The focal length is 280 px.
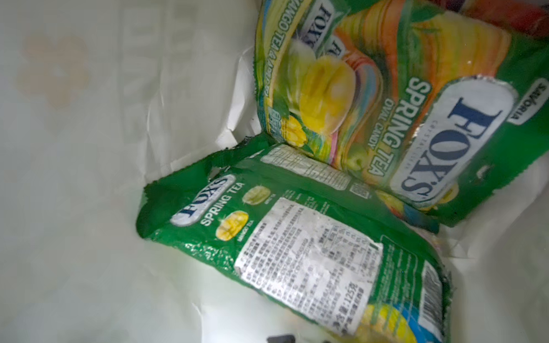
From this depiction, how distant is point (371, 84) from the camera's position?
0.162 meters

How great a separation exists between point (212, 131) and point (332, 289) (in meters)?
0.129

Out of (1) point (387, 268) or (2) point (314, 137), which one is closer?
(1) point (387, 268)

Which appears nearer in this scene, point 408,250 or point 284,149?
point 408,250

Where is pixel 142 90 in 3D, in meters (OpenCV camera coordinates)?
(-0.064, -0.037, 0.152)

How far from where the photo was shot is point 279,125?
0.206m

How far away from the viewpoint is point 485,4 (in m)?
0.139

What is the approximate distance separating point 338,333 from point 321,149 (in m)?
0.114

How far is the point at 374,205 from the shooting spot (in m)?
0.159

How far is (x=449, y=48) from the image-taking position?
0.137m

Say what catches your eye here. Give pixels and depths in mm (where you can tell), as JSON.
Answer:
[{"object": "green pouch", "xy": [314, 263], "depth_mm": 125}, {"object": "paper bag", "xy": [54, 211]}]

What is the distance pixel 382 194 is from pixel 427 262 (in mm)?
55

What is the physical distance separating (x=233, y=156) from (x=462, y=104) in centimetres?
13.9

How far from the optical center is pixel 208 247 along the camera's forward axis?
13.3 cm

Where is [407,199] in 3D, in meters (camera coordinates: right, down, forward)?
(0.091, 0.018, 0.181)

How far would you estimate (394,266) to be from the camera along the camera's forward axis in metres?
0.127

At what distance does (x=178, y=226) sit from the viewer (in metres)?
0.142

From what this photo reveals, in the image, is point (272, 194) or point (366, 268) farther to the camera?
point (272, 194)
